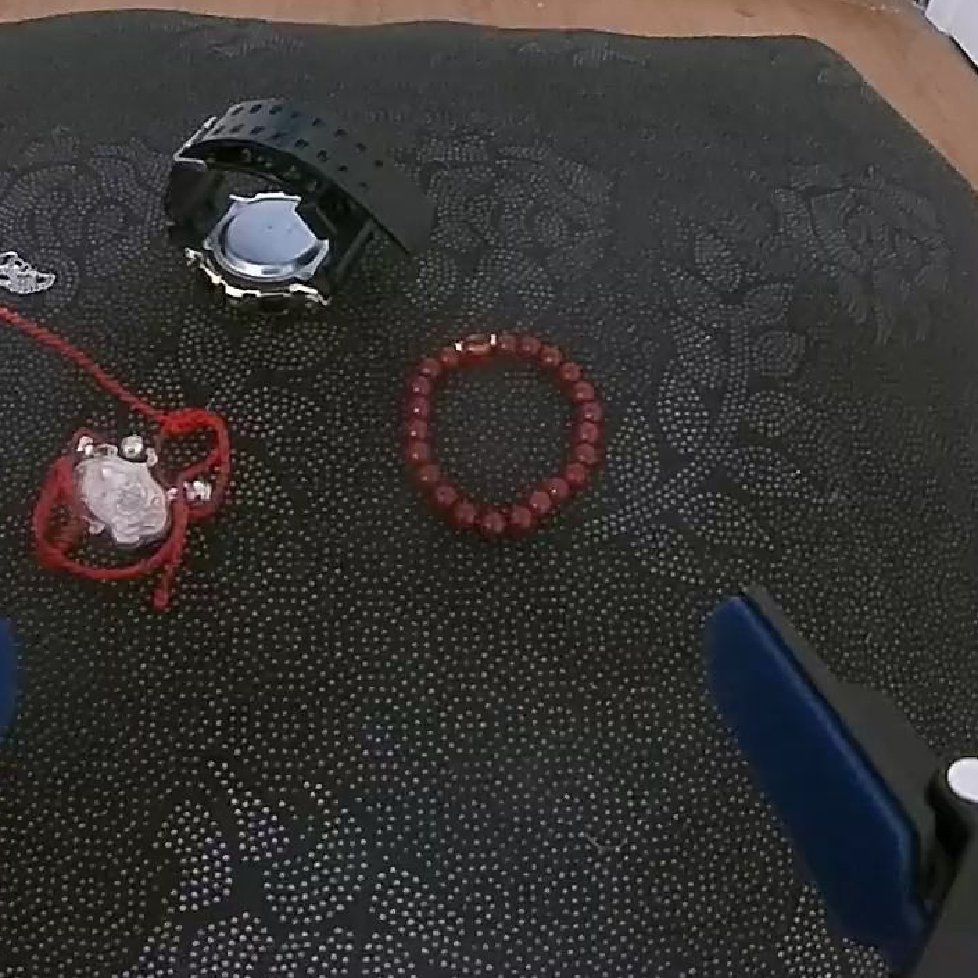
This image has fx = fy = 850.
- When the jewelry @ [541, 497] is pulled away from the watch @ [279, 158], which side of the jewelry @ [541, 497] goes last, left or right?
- left
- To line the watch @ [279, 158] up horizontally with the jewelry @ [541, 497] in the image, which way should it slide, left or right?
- right
